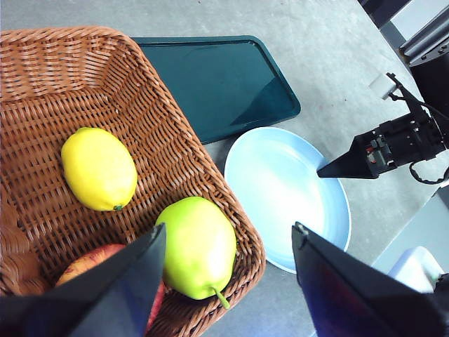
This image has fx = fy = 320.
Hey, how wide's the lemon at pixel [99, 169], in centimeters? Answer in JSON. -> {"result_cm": 7.3}
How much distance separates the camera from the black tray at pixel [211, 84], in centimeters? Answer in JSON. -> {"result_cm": 44.7}
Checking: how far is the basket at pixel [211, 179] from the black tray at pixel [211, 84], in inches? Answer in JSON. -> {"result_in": 7.3}
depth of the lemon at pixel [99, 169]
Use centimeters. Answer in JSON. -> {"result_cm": 25.8}
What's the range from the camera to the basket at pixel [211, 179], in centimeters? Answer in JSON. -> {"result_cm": 31.3}
